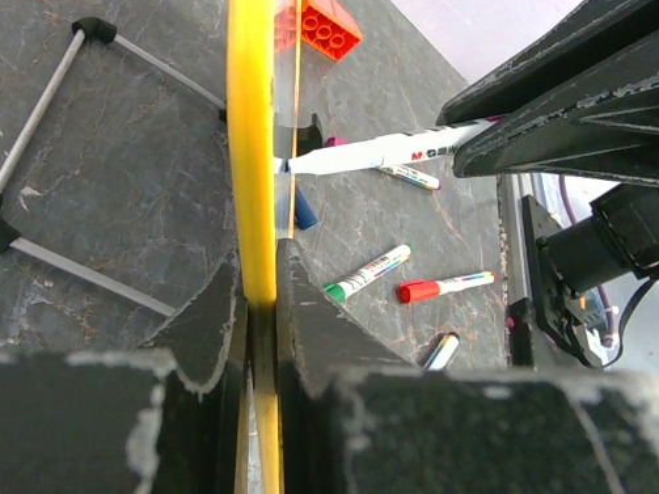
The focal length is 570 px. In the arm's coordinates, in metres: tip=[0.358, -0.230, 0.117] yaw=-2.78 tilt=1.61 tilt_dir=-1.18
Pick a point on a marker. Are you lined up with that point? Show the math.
Marker: pixel (376, 270)
Spot straight below the gripper: (96, 388)
Offset right in the image ≈ 0.166 m
Offset up in the image ≈ 0.118 m
Image right, in the arm's axes = (cos(yaw), sin(yaw)) = (cos(-2.78), sin(-2.78)) = (-0.935, -0.354)
Image up, in the arm's axes = (-sin(yaw), cos(yaw)) = (0.354, -0.935)
Move = offset right * image right + offset up * image up = 0.166 * (-0.935, -0.354) + 0.118 * (0.354, -0.935) = (-0.113, -0.169) m
Goal = tip + move = (0.358, -0.230) + (-0.113, -0.169) = (0.245, -0.399) m
Length of the move = sqrt((-0.113)^2 + (-0.169)^2) = 0.203 m
Lined up (within 0.02 m)? 0.203 >= 0.02, so no
